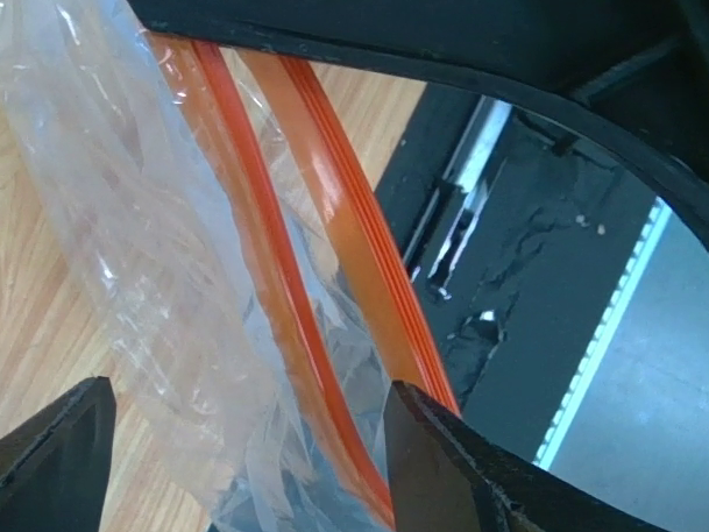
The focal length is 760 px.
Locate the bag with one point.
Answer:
(144, 224)

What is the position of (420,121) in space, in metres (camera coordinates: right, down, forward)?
(0.034, -0.078, 0.421)

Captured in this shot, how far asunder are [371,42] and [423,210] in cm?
29.1

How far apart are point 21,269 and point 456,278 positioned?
22.9cm

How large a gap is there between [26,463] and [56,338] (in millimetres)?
284

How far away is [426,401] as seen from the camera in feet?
0.431

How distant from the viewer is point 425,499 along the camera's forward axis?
113 millimetres

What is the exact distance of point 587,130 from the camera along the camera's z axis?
4.84 inches

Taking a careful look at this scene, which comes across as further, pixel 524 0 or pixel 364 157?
pixel 364 157

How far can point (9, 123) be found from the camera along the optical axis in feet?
1.125

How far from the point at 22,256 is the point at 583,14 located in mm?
299

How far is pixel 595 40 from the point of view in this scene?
12.5 centimetres

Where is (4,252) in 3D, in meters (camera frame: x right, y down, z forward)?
(-0.169, -0.007, 0.345)

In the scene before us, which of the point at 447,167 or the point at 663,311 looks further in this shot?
the point at 663,311

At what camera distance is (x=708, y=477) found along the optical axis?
1.607 feet

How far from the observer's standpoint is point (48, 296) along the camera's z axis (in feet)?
1.158

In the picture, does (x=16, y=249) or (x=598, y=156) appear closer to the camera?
(x=16, y=249)

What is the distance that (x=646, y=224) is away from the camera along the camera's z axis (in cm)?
46.2
